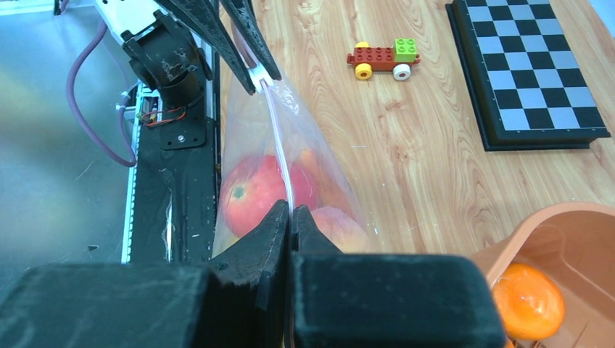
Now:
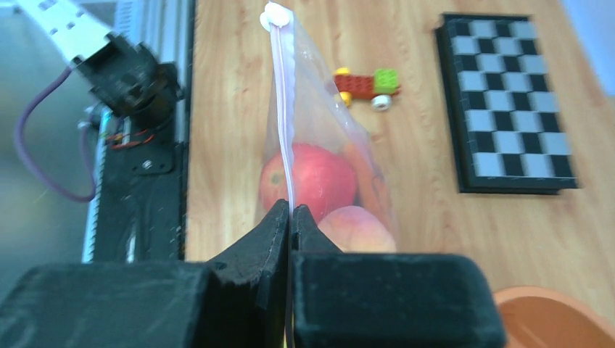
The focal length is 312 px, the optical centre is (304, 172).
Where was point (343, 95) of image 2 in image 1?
[364, 66]
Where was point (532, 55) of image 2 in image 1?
[546, 19]
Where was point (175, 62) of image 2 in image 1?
[203, 48]
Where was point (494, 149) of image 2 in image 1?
[518, 105]
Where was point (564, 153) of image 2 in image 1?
[589, 105]
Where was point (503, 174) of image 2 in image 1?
[530, 127]
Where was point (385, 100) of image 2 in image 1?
[406, 69]
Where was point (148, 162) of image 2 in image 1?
[181, 137]
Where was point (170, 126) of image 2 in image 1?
[201, 103]
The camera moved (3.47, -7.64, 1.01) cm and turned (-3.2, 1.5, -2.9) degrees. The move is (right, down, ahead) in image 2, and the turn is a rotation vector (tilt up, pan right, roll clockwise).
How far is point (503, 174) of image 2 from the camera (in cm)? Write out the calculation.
In image 1: (530, 127)
Lens distortion: small
With the camera's turn undone = (530, 127) rotated by (3.2, -1.5, 2.9) degrees = (522, 121)
Disparity in y = 121 - 174 = -53 px
Pixels from centre = 121 - 172 = -51 px
Depth = (focal length * move down - pixels from centre * move ahead) / disparity = (312 * (-7.64) - (-51) * 1.01) / (-53) = (-2383.68 - (-51.51)) / (-53) = -2332.17 / (-53) = 44.0 cm
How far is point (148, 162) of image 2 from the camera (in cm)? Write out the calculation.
In image 1: (181, 137)
Lens distortion: small
With the camera's turn undone = (181, 137) rotated by (3.2, -1.5, 2.9) degrees = (173, 112)
Disparity in y = 112 - 162 = -50 px
Pixels from centre = 112 - 172 = -60 px
Depth = (focal length * move down - pixels from centre * move ahead) / disparity = (312 * (-7.64) - (-60) * 1.01) / (-50) = (-2383.68 - (-60.6)) / (-50) = -2323.08 / (-50) = 46.5 cm
